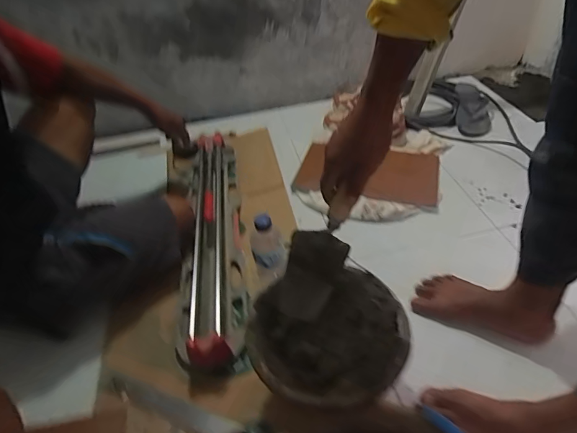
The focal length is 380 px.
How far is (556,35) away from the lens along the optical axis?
145.0cm

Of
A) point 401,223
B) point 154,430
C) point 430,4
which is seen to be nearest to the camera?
point 430,4

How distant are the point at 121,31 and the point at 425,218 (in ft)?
3.62

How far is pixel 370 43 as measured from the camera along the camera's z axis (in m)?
1.43

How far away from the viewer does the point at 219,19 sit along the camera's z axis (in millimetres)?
1345

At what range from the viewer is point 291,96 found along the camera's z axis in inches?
58.53

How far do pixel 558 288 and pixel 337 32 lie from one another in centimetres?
110.4

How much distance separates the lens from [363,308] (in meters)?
0.64

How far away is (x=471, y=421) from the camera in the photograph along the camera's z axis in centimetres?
58.6

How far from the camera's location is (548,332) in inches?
27.52

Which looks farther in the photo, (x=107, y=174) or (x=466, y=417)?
(x=107, y=174)

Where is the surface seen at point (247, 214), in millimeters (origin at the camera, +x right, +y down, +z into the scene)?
(-116, -6, 1083)

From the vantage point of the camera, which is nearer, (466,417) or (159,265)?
(466,417)

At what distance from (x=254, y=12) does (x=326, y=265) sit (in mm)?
1070

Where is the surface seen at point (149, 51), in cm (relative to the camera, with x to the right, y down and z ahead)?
(-46.6, -55.3, 128.5)

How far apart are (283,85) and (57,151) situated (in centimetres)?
83.1

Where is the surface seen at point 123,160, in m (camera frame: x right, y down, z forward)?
(-0.506, -0.170, 1.176)

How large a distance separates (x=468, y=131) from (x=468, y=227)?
442mm

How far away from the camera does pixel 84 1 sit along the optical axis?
1.14 meters

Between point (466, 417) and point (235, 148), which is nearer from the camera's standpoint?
point (466, 417)

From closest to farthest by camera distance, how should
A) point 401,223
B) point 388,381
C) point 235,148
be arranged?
point 388,381
point 401,223
point 235,148

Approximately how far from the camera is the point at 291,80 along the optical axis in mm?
1455

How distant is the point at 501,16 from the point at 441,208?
3.318 feet
